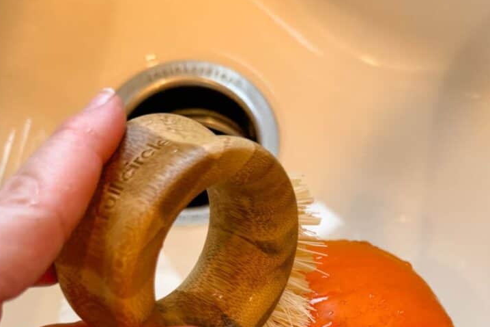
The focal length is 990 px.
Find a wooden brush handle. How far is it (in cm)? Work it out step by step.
Location: (148, 217)
Edges: (64, 293), (289, 180)
Size in the image = √((289 - 64)² + (293 - 180)²) = 252 px
True size ≈ 8.2 cm
Distance from the camera = focal length · true size / size in the image = 990 · 8.2 / 252 = 32.2 cm
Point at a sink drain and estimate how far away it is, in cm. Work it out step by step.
Location: (203, 107)
Edges: (138, 73), (278, 149)
Size in the image = √((278 - 138)² + (149 - 73)²) = 159 px
True size ≈ 9.5 cm
Distance from the camera = focal length · true size / size in the image = 990 · 9.5 / 159 = 59.2 cm
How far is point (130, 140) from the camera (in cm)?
32.1
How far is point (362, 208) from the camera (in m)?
0.556
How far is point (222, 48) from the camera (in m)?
0.601
